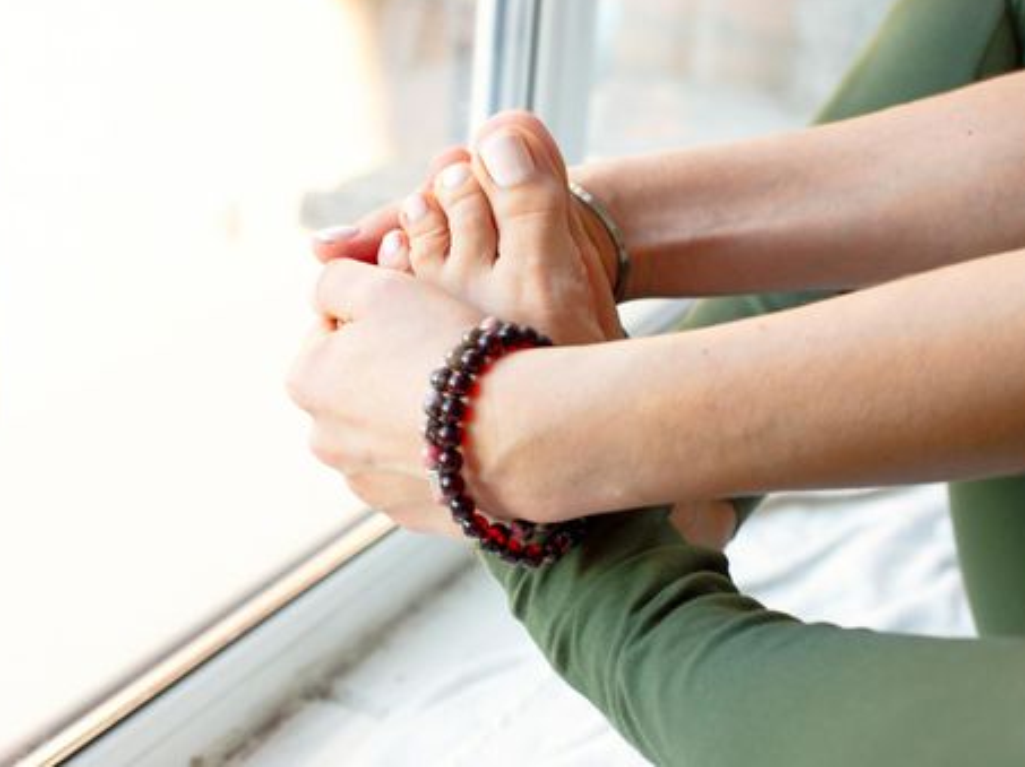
1. Compute the depth difference, the spot at pixel column 693, row 247 minus the spot at pixel column 498, row 378. Use inches. Tell me briefly.
The spot at pixel column 693, row 247 is farther by 6 in.
2. Compute the depth difference, the spot at pixel column 209, row 535 minus the beaded bracelet @ column 451, row 442. Use inches. Tell me briefly.
The spot at pixel column 209, row 535 is farther by 12 in.
3. From this vantage point, how far off is the spot at pixel column 41, row 487 (inches)? Tell me briefly.
37 in from the camera.
4. Checking: how far is the beaded bracelet @ column 451, row 442 from the spot at pixel column 209, row 535 (inches)? Tell me briefly.
I'd say 13 in.
5. How far would I have to move to get from the spot at pixel column 693, row 247 to the spot at pixel column 498, row 378 in a straight line (inches)? Tell me briefly.
Looks like 7 in.
